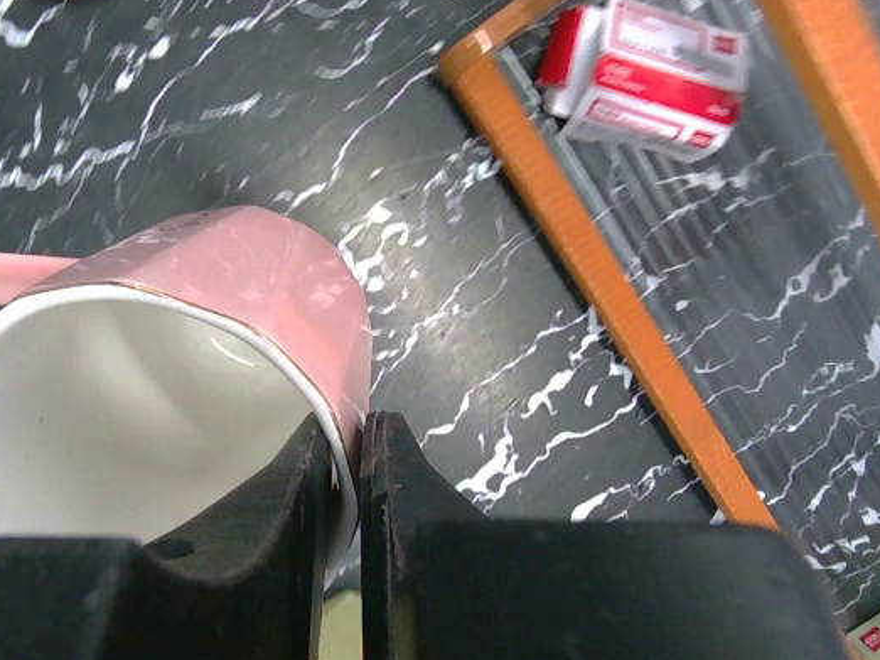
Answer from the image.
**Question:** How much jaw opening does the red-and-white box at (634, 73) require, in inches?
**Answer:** 2.3 in

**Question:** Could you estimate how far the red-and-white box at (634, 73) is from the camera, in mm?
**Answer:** 287 mm

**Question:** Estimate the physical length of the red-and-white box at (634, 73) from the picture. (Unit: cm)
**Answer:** 8.9 cm

